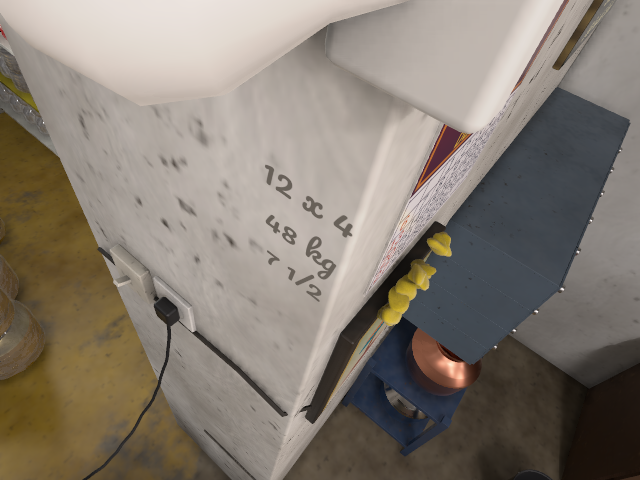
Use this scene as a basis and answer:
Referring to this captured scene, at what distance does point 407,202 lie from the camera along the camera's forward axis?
34.7 centimetres

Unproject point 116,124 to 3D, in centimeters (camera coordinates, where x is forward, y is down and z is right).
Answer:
(41.8, -12.1, -21.3)

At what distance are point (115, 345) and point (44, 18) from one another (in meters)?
2.113

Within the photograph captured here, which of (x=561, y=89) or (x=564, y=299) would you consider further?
(x=564, y=299)

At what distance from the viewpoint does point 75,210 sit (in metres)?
2.393

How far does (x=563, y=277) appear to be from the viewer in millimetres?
855

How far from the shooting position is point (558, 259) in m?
0.879

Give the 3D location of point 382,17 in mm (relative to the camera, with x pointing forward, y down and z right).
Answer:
(151, -84, 24)

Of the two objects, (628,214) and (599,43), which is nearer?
(599,43)

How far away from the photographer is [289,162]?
0.280 meters

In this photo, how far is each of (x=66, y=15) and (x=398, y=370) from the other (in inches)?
63.18

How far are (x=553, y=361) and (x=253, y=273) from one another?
2341 millimetres

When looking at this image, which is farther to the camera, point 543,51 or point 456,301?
point 456,301

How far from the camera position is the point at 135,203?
1.694 ft

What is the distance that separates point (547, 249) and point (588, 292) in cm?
122.5

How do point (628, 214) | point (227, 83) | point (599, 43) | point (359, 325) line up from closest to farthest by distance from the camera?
point (227, 83), point (359, 325), point (599, 43), point (628, 214)

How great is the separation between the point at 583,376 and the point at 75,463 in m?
2.459

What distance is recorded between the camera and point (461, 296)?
1022 millimetres

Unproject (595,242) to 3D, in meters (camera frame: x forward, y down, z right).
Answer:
(1.700, 0.011, 1.171)

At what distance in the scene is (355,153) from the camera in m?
0.237

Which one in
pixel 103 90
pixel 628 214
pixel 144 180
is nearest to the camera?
pixel 103 90

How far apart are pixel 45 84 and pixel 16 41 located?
50mm

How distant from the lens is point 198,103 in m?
0.307
